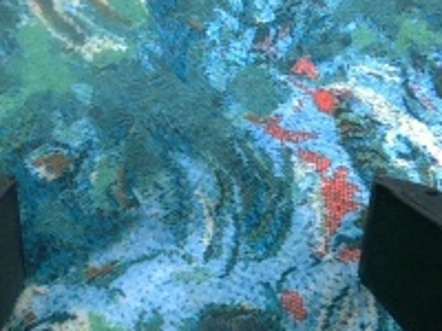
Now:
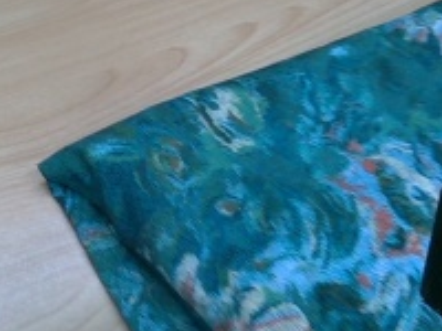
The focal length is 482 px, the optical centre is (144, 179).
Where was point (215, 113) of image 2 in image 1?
out of view
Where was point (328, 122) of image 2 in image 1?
[264, 25]
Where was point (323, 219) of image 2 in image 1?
[231, 190]
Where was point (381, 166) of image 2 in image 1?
[345, 101]
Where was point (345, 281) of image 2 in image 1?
[260, 304]
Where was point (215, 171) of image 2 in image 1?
[35, 95]
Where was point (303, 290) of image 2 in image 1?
[177, 319]
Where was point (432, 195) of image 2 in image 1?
[428, 151]
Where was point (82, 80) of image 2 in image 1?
out of view
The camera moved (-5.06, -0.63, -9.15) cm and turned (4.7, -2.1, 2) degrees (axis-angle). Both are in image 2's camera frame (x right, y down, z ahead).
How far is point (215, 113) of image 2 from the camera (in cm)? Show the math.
Same point in image 1: out of view, so can't triangulate
Estimated depth ≈ 21.5 cm
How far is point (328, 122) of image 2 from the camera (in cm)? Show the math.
Same point in image 1: (264, 25)
Lens distortion: small
With the camera's turn undone = (264, 25) rotated by (-4.7, 2.1, -2) degrees = (275, 62)
Disparity in y = 62 - 122 = -60 px
Pixels from centre = 62 - 179 = -117 px
Depth = (focal length * move down - pixels from centre * move ahead) / disparity = (482 * (-0.63) - (-117) * (-9.15)) / (-60) = (-303.66 - 1070.55) / (-60) = -1374.21 / (-60) = 22.9 cm
